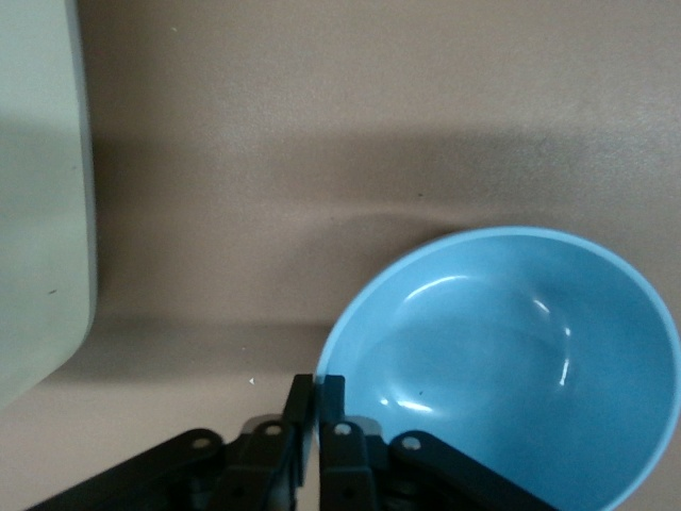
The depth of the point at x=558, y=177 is 0.18 metres.
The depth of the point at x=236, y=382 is 0.21 metres.
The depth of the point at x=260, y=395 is 0.21 metres.
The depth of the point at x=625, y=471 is 0.16 metres.
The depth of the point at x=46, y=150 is 0.13 metres.
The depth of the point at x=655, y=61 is 0.17 metres.
